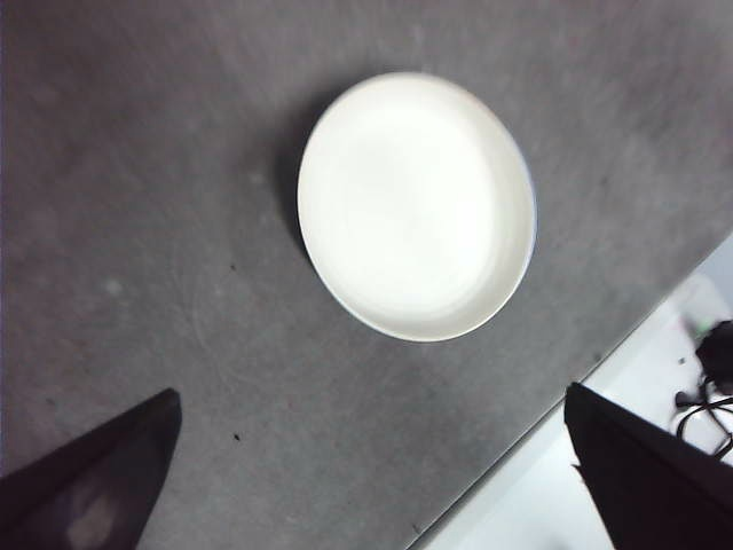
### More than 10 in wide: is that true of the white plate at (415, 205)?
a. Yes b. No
b

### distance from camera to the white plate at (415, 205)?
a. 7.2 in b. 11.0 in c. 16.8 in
c

